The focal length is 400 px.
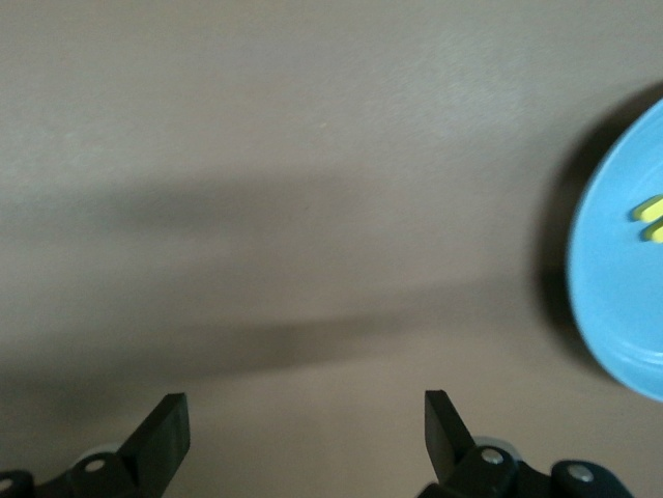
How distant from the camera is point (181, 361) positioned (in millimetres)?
252

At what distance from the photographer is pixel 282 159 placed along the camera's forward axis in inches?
8.84

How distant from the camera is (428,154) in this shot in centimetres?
22.6

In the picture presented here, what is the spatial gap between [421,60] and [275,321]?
0.559 ft

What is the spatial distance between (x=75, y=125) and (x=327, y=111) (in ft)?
0.454

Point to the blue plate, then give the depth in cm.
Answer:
(610, 310), 24.1 cm

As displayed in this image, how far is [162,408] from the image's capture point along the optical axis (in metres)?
0.134

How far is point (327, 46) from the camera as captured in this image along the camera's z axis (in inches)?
8.33

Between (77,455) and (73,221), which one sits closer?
(73,221)

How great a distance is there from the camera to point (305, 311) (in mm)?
246

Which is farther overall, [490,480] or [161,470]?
[161,470]

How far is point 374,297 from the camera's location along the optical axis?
9.64 inches

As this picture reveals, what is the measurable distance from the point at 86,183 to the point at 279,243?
11.3 centimetres

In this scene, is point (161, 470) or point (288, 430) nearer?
point (161, 470)

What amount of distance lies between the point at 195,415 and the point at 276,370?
63 mm

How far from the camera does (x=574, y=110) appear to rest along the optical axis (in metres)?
0.221

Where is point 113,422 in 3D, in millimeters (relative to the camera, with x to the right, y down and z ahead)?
(-144, 113, 260)

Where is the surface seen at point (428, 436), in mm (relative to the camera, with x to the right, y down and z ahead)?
(34, 66, 142)
